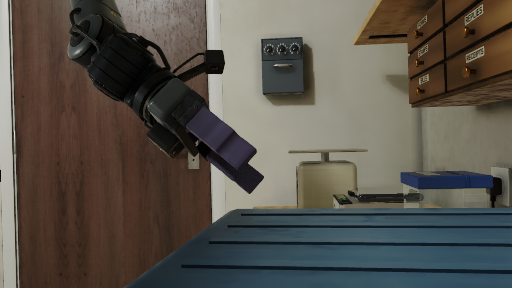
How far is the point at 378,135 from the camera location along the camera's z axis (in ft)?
5.255

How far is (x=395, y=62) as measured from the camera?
159.6cm

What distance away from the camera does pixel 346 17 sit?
161.0 centimetres

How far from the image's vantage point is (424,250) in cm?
27.6

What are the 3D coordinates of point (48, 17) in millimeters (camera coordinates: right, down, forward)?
(-822, -501, 1725)

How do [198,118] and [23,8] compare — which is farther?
[23,8]

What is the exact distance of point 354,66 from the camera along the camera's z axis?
160.8 cm

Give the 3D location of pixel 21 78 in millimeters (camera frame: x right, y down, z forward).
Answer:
(-934, -261, 1736)

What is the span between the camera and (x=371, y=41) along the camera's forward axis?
139.9cm

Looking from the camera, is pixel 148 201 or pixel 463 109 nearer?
pixel 463 109

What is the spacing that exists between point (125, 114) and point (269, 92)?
0.577 metres

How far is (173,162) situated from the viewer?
5.525 ft

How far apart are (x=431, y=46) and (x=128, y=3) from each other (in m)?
1.221

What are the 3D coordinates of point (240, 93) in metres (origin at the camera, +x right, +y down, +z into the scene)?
(-0.059, -0.191, 1.645)

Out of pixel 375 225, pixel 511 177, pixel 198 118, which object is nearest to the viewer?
pixel 375 225

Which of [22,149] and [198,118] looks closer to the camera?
[198,118]

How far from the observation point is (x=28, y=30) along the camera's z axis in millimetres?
1732

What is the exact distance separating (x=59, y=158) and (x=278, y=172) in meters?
0.868

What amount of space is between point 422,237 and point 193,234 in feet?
4.726

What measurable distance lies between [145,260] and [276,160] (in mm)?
643

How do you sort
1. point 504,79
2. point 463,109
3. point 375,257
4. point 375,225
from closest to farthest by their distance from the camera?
point 375,257 < point 375,225 < point 504,79 < point 463,109

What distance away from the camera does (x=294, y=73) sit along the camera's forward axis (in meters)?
1.561

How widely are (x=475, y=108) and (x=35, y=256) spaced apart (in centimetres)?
165.7
